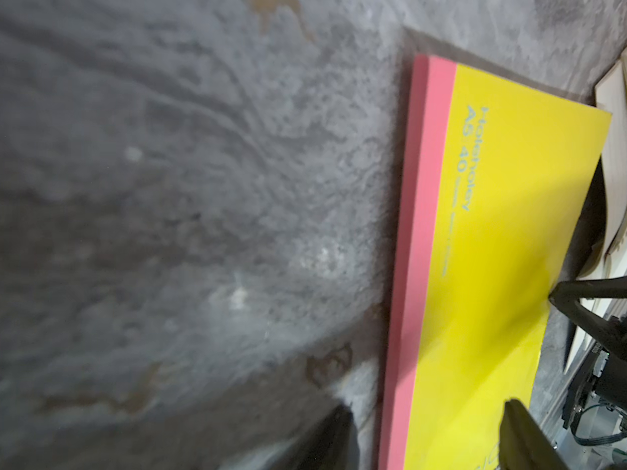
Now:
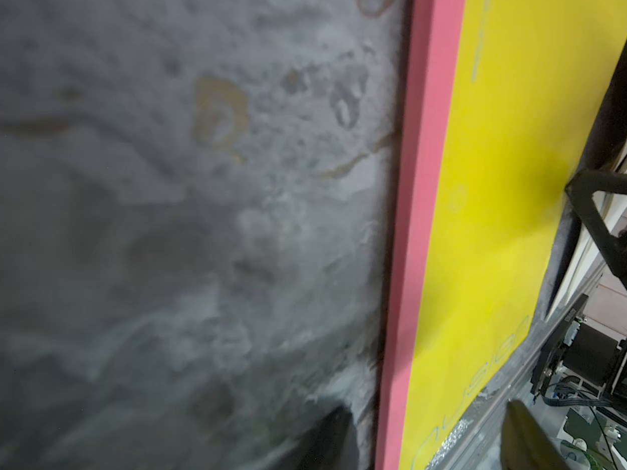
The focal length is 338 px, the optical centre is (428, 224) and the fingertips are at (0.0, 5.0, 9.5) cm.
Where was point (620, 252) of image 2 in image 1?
[619, 341]
